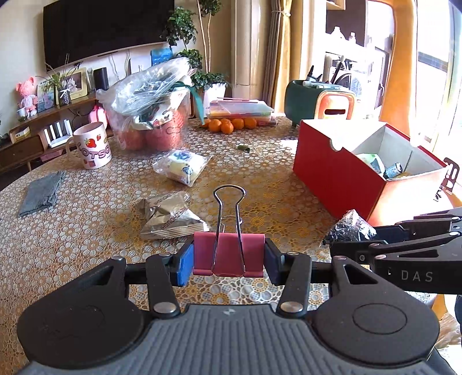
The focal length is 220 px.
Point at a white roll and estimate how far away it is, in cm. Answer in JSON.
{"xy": [182, 167], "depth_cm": 36.5}
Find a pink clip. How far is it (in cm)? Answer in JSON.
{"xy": [229, 254], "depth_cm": 13.5}
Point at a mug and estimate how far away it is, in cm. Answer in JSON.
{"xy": [92, 146], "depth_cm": 41.1}
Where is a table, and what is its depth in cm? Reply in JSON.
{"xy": [87, 231], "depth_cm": 29.0}
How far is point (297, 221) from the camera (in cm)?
31.4
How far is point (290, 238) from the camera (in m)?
0.287
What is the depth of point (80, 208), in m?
0.333
